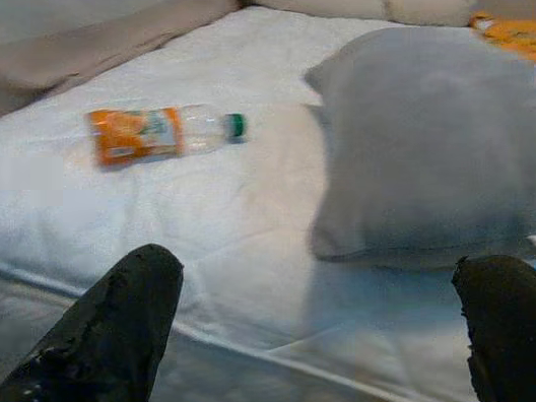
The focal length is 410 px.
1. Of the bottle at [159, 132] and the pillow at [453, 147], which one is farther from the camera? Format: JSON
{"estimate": "bottle"}
